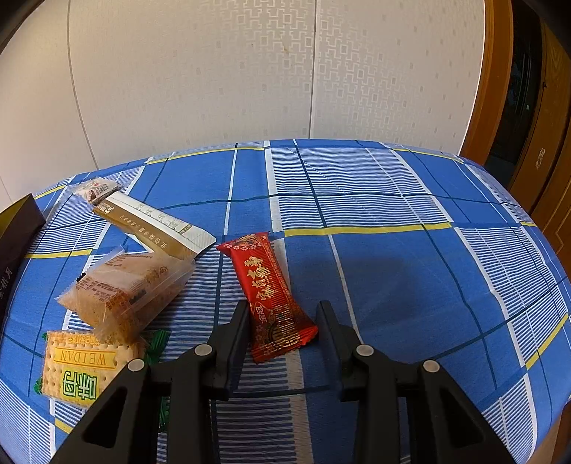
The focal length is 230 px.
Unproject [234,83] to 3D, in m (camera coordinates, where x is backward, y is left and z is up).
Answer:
(-0.270, 0.072, 0.215)

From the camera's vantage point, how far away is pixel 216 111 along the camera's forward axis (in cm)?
29.6

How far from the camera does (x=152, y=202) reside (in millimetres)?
200

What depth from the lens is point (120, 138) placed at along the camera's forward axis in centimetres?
28.2

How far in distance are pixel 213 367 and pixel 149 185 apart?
9.02 inches

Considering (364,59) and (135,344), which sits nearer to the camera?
(135,344)

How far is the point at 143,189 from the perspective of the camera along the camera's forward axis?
0.220 m

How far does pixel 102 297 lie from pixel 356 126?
393mm

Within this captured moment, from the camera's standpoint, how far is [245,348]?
92 millimetres

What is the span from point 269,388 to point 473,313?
146 millimetres

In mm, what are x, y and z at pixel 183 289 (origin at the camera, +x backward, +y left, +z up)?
(-131, 65, -36)

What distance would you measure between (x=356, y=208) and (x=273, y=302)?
0.118 metres

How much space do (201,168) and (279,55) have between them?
196 mm

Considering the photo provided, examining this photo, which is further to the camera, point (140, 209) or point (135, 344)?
point (140, 209)

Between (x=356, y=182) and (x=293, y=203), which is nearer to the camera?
(x=293, y=203)

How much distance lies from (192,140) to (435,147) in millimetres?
463

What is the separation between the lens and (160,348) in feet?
0.334

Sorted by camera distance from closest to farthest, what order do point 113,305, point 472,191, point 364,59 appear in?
point 113,305 < point 472,191 < point 364,59

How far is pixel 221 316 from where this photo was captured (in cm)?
12.0

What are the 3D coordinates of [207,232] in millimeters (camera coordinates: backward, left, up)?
(-166, 59, 0)

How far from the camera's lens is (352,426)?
0.244ft

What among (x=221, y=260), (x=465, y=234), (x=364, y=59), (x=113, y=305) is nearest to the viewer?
(x=113, y=305)

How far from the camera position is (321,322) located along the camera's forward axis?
0.102m
